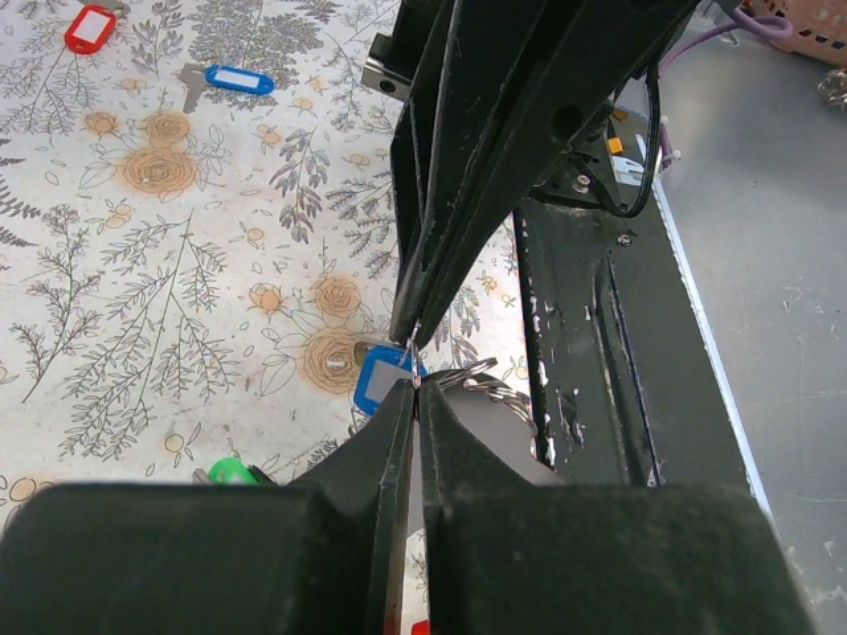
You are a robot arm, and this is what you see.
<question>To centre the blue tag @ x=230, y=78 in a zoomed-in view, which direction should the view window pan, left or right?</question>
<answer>left</answer>
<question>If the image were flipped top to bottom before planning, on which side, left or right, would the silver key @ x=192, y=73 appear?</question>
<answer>left</answer>
